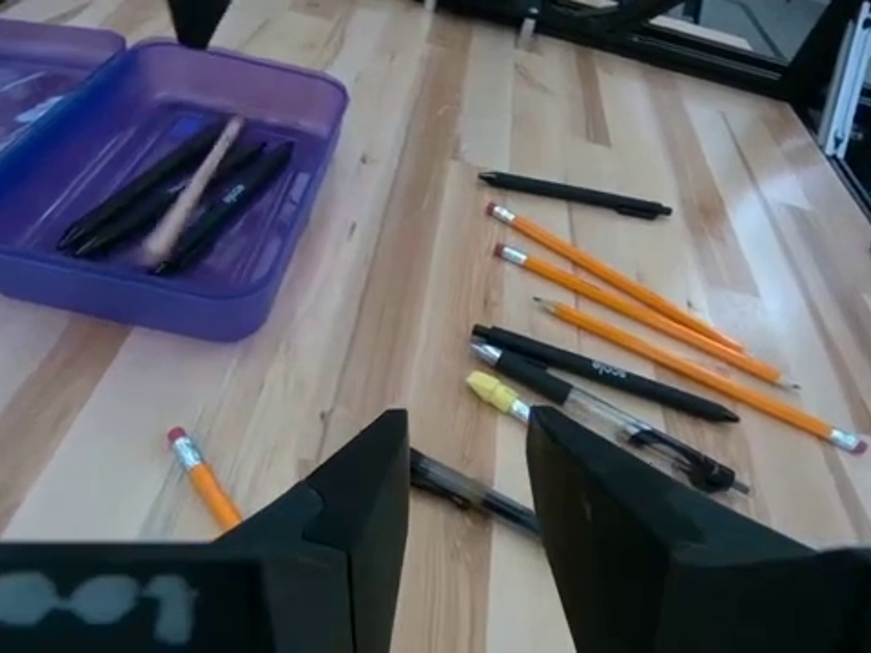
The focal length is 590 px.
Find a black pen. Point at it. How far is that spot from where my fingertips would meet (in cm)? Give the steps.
Where the fingertips would meet: pixel (476, 435), depth ≈ 11.0 cm
Black pen: pixel (545, 354), depth ≈ 30.1 cm
Ahead = object depth - fingertip depth = 30.1 - 11.0 = 19.1 cm
Right of the fingertips ≈ 5.3 cm
Down from the fingertips ≈ -0.8 cm
Straight-line distance = sqrt(ahead^2 + right^2 + down^2) = sqrt(19.1^2 + 5.3^2 + (-0.8)^2) = 19.8 cm
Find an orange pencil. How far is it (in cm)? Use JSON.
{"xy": [846, 441], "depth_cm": 30.9}
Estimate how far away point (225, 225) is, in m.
0.319
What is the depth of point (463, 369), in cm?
29.1
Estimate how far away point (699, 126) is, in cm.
55.3
